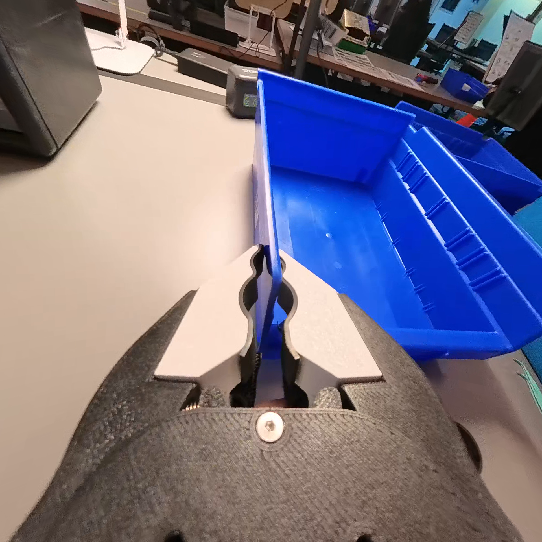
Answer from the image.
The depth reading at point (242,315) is 3.3 inches.
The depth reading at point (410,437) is 2.1 inches.
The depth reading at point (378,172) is 13.5 inches.
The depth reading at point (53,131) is 9.0 inches.
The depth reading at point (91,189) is 9.2 inches.
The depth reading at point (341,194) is 13.1 inches.
